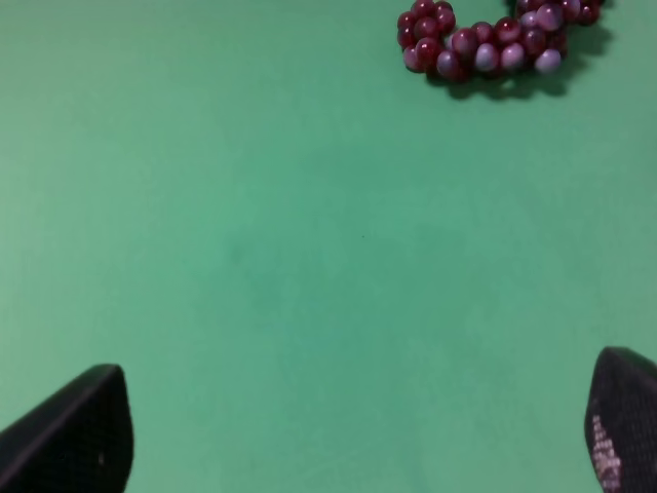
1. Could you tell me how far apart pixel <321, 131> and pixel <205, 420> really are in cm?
34.1
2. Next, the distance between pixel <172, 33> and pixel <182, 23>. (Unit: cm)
1.4
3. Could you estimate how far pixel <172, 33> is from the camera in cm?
49.5
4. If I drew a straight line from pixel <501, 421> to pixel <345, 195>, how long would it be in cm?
16.8
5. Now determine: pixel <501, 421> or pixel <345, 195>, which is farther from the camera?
pixel <345, 195>
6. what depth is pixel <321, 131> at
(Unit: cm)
43.4
